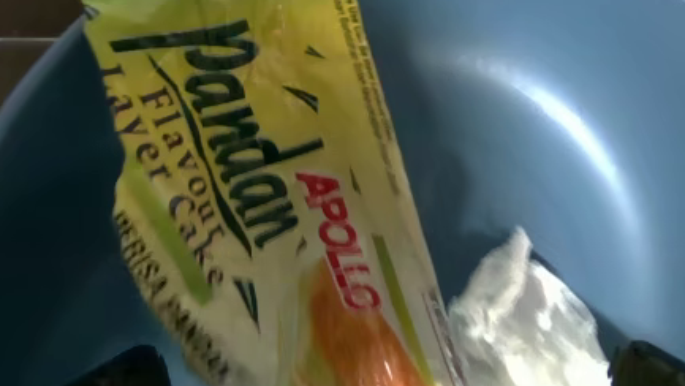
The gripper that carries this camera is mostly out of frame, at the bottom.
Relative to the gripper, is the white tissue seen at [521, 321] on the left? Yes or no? no
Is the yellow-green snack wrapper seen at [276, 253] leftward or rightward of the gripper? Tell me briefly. Left, as far as I can tell.
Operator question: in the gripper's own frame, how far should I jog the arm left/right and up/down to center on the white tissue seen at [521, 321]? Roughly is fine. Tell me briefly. The gripper should go 4 centimeters right and 2 centimeters down.
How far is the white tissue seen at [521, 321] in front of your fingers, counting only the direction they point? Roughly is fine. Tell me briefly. 4 centimeters.
